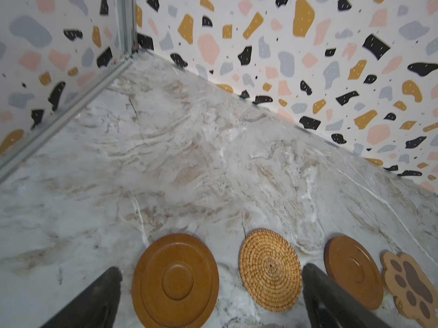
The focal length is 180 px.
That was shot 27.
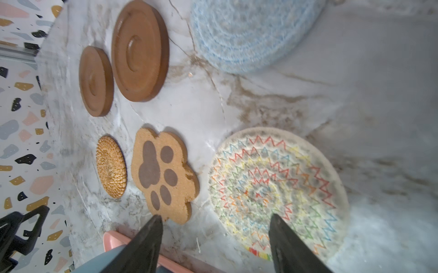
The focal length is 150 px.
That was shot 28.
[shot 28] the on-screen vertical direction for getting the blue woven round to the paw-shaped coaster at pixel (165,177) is down
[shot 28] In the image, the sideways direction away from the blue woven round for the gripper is left.
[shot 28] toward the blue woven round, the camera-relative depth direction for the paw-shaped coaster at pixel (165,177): closer
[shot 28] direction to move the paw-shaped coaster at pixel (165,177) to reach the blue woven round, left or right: right
